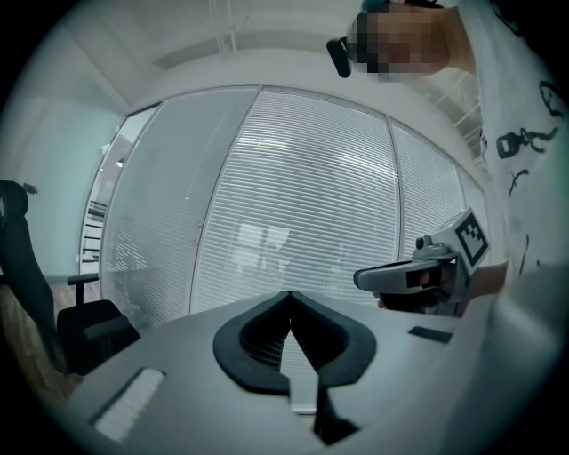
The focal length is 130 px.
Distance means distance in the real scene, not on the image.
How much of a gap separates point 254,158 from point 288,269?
2.103 ft

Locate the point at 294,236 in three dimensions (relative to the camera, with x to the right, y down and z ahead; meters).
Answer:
(0.046, 0.051, 0.659)

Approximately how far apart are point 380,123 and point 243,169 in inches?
45.18

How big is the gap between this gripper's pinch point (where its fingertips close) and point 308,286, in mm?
578

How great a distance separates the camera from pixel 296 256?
645mm

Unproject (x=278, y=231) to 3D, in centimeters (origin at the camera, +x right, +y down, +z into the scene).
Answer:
(-3.3, 2.4, 66.1)

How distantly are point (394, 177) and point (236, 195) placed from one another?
100.7 centimetres

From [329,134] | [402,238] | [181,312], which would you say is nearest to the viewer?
[181,312]

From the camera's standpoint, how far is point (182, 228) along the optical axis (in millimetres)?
639

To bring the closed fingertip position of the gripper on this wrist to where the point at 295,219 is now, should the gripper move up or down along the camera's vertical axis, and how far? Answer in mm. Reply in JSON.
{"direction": "up", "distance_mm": 87}

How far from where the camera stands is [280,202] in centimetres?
68.3

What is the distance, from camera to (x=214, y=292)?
60.7cm

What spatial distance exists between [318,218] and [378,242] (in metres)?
0.374

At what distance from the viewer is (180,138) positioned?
2.389ft

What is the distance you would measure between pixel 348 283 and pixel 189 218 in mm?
924

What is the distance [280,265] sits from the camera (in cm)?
63.8

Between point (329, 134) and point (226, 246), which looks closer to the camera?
point (226, 246)

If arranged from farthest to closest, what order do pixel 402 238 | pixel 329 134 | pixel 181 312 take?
pixel 329 134 > pixel 402 238 > pixel 181 312

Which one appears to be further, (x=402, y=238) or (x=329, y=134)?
(x=329, y=134)

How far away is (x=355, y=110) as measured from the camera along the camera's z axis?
811 millimetres

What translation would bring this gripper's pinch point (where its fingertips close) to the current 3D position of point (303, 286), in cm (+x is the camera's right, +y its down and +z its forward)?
(8.1, 24.3, 51.3)

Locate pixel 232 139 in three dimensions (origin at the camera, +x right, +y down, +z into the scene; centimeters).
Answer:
(-33.6, -55.7, 72.9)

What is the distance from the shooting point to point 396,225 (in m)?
0.679

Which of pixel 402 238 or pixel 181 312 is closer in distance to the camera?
pixel 181 312

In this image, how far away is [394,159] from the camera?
2.449 ft

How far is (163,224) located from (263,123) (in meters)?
0.899

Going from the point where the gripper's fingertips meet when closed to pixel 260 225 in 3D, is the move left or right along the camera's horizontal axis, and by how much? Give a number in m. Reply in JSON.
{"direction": "left", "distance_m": 0.131}
